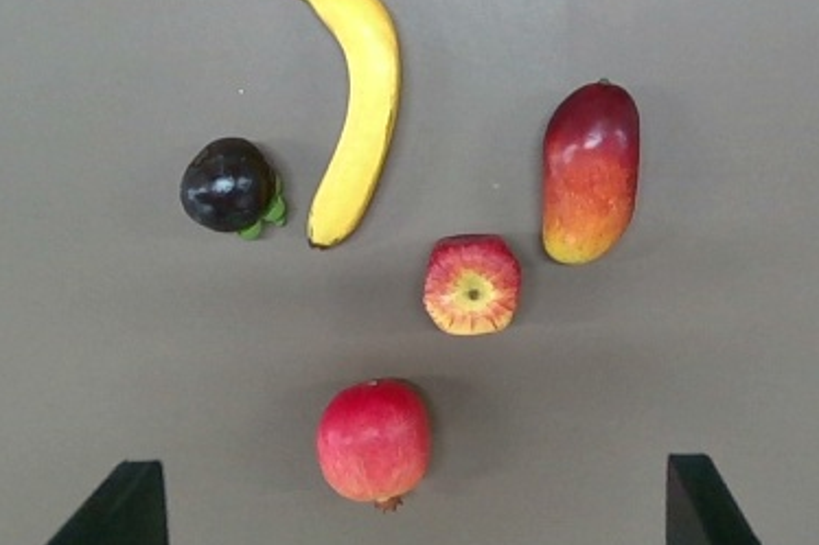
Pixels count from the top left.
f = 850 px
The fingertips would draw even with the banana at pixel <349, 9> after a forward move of 402 millimetres.
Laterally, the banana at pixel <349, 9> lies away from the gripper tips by 73 millimetres to the left.
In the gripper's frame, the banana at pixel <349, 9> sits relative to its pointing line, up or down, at 123 millimetres up.
